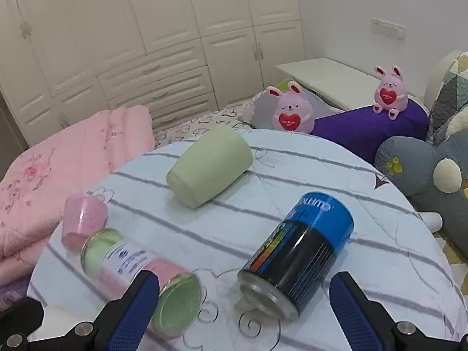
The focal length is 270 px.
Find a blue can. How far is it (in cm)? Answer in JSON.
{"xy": [280, 279], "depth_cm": 19.4}
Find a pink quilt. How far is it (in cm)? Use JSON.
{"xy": [18, 216], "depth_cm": 70.1}
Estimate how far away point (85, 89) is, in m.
1.566
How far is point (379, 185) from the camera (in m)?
0.318
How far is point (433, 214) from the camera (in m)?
0.584
